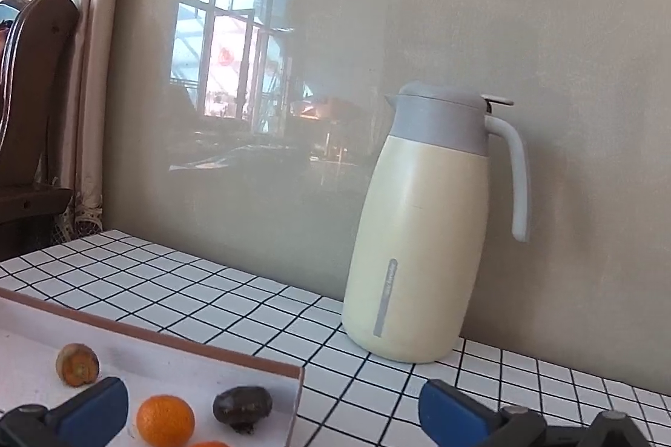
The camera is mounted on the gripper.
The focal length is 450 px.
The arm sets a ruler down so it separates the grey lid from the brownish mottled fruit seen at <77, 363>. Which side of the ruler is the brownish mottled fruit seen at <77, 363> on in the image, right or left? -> left
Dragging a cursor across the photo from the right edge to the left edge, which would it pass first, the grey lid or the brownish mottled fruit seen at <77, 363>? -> the grey lid
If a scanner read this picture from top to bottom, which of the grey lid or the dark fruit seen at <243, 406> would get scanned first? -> the grey lid
